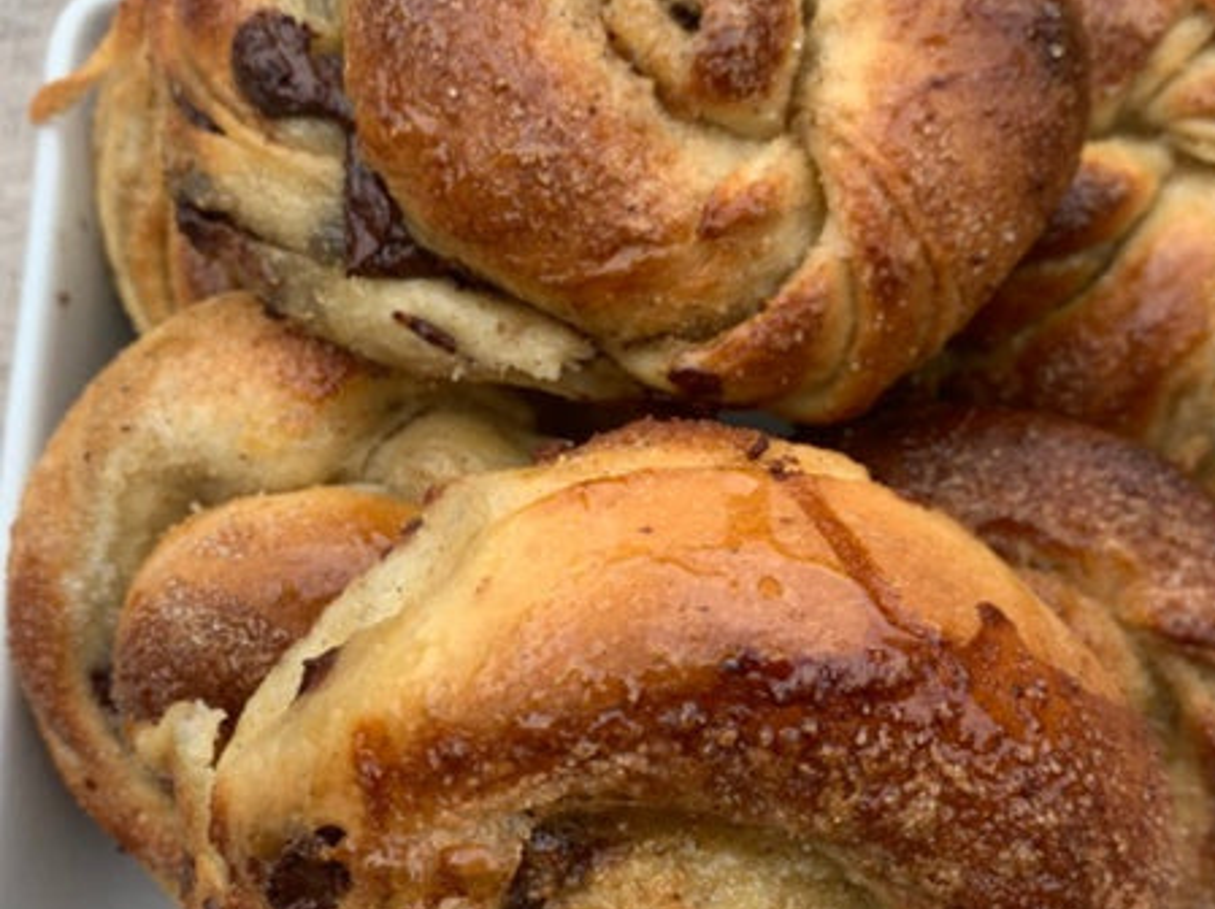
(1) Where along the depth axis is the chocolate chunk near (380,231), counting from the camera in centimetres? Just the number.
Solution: 34.9
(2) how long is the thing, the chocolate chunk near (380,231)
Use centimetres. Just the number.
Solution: 1.7
